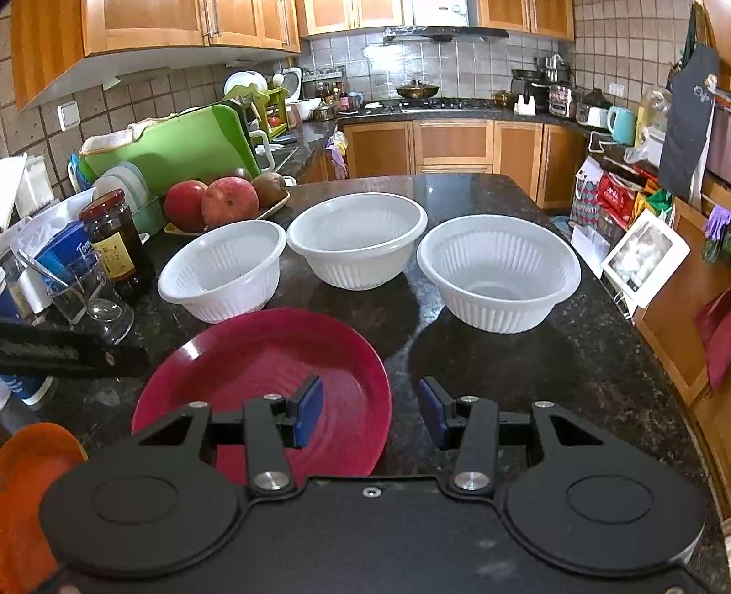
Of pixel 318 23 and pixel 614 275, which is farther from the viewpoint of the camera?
pixel 318 23

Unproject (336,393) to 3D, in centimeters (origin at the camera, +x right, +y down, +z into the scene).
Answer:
(-2.6, 6.3, 22.6)

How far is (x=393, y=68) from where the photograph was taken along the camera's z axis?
2.374 meters

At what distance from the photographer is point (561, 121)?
191.4 centimetres

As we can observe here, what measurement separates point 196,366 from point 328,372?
112mm

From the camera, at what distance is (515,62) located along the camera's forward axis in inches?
87.15

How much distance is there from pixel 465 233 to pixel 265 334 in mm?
193

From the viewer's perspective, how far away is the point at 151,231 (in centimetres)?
49.1

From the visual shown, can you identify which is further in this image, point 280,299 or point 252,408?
point 280,299

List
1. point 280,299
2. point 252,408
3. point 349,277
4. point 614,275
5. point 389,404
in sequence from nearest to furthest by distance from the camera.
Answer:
point 252,408
point 389,404
point 349,277
point 280,299
point 614,275

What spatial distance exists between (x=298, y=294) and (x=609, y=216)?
204.6 cm

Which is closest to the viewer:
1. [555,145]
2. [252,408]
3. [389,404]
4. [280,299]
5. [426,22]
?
[252,408]

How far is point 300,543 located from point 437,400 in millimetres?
72

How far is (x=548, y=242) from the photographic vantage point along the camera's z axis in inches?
10.20

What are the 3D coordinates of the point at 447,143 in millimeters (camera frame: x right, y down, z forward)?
(527, -1139, 2237)

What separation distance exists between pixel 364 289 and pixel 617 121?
82.17 inches

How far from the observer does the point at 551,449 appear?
0.206ft

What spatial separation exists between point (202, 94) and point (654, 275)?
2.282 m

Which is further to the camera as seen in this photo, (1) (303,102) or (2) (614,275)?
(1) (303,102)

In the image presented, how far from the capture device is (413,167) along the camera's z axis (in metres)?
2.371

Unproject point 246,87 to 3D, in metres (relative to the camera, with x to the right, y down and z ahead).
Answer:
(-0.672, -1.113, 1.435)

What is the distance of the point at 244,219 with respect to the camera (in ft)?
1.359

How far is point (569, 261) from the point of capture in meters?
0.235
